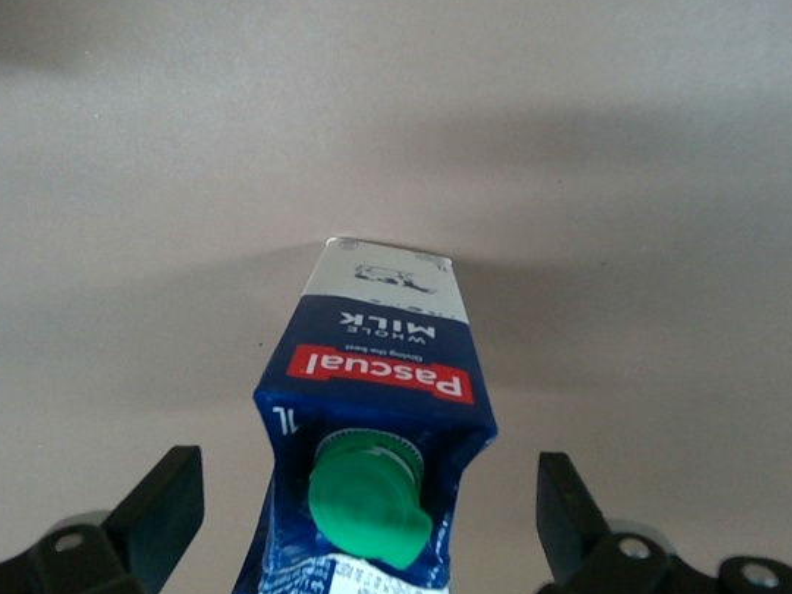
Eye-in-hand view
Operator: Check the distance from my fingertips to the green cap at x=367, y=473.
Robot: 0.019 m.
